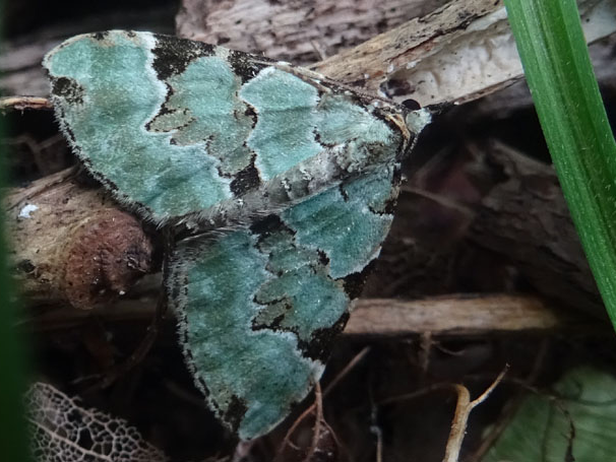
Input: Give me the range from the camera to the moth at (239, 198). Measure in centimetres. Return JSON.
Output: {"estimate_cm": 3.0}
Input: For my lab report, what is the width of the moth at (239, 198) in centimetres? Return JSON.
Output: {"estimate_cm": 1.4}
